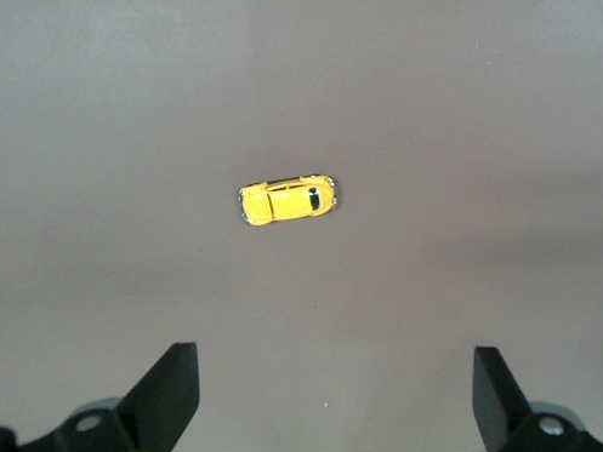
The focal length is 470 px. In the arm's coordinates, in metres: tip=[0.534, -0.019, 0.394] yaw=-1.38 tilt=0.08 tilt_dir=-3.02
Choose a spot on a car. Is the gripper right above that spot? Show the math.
Car: pixel (288, 199)
Where the gripper would land: (359, 171)
Offset right in the image ≈ -0.079 m
Offset up in the image ≈ -0.024 m
Image right, in the arm's axes = (cos(yaw), sin(yaw)) = (cos(-1.38), sin(-1.38)) = (0.190, -0.982)
Image up, in the arm's axes = (-sin(yaw), cos(yaw)) = (0.982, 0.190)
Move = offset right * image right + offset up * image up = -0.079 * (0.190, -0.982) + (-0.024) * (0.982, 0.190) = (-0.039, 0.073) m
Goal = tip + move = (0.534, -0.019) + (-0.039, 0.073) = (0.495, 0.054) m
Length of the move = sqrt((-0.039)^2 + 0.073^2) = 0.083 m
Lined up (within 0.02 m)? 0.083 >= 0.02, so no
